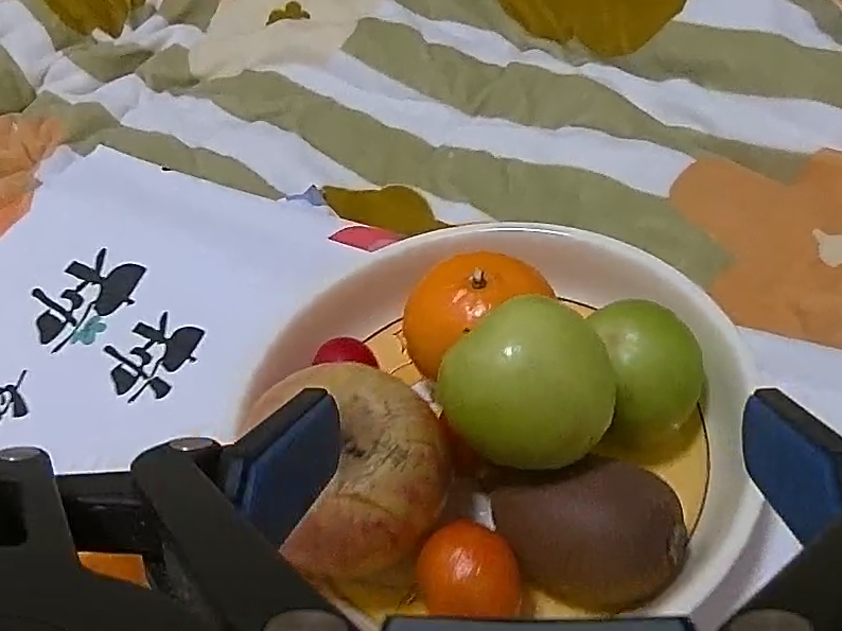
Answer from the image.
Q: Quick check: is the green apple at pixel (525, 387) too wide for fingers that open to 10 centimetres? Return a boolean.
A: False
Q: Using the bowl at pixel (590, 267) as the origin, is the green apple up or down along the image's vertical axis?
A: Down
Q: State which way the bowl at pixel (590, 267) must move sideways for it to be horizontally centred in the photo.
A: Left
